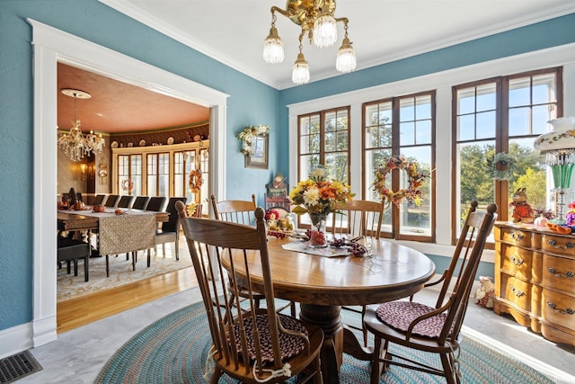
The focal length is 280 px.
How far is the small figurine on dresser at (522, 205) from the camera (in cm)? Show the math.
Edges: (520, 187), (526, 222)
Actual span ≈ 32.5 cm
Span in the image = √((526 − 520)² + (222 − 187)²) = 36 px
Distance = focal length × actual span / span in the image = 280 × 32.5 / 36 = 252.8 cm
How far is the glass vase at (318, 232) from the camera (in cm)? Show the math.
Edges: (318, 214), (318, 246)
Actual span ≈ 21.6 cm
Span in the image = 246 − 214 = 32 px
Distance = focal length × actual span / span in the image = 280 × 21.6 / 32 = 189.0 cm
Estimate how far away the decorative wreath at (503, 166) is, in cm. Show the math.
Edges: (503, 152), (503, 180)
Actual span ≈ 28.7 cm
Span in the image = 180 − 152 = 28 px
Distance = focal length × actual span / span in the image = 280 × 28.7 / 28 = 287.0 cm
